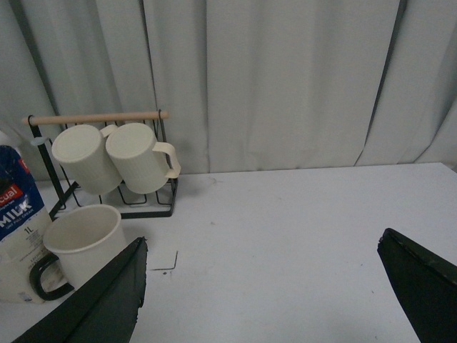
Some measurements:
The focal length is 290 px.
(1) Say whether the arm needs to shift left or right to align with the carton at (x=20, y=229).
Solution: Left
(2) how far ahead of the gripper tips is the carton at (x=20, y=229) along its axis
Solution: 17.7 centimeters
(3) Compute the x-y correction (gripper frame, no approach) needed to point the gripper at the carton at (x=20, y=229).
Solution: 25.4 centimeters to the left, then 15.2 centimeters down
